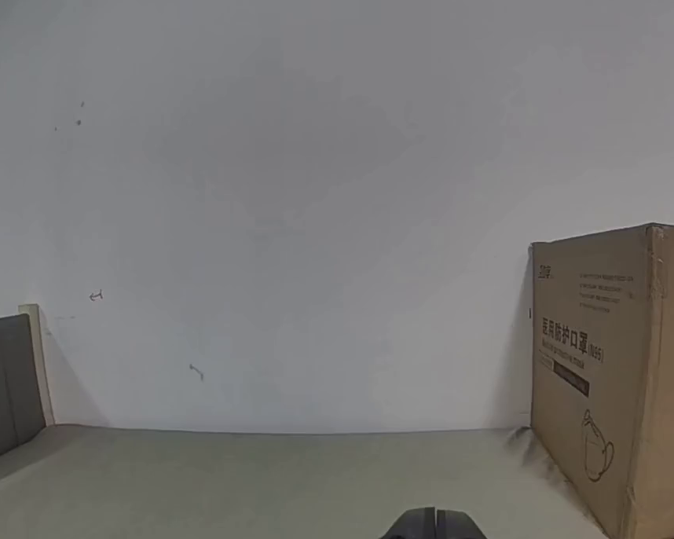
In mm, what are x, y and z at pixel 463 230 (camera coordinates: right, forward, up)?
(320, 1110, 104)

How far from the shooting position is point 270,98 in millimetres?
1181

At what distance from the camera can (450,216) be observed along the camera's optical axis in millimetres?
1115

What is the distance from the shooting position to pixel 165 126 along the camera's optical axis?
1225 mm

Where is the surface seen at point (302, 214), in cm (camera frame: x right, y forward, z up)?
(-9.3, 116.8, 14.2)

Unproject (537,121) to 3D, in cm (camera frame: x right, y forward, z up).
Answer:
(51.6, 107.6, 41.2)

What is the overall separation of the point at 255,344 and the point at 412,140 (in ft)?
2.215

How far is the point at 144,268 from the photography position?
1.233 metres

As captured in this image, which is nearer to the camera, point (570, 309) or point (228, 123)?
point (570, 309)

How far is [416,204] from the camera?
3.697 feet

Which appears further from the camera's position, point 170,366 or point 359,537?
point 170,366

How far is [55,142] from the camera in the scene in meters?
1.285

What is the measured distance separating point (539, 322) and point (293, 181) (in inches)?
28.64

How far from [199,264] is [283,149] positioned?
38.0 cm

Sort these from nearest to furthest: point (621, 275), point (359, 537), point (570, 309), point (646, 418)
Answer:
point (646, 418)
point (621, 275)
point (359, 537)
point (570, 309)

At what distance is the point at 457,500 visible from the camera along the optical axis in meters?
0.714

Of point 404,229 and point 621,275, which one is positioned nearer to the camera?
point 621,275

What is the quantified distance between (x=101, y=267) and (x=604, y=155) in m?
1.471

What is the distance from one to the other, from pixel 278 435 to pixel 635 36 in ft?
5.061

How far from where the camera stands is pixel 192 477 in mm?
879

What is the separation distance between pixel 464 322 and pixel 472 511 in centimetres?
53.4

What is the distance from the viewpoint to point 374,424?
1140 mm

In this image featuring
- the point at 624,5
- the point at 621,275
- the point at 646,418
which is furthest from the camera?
the point at 624,5
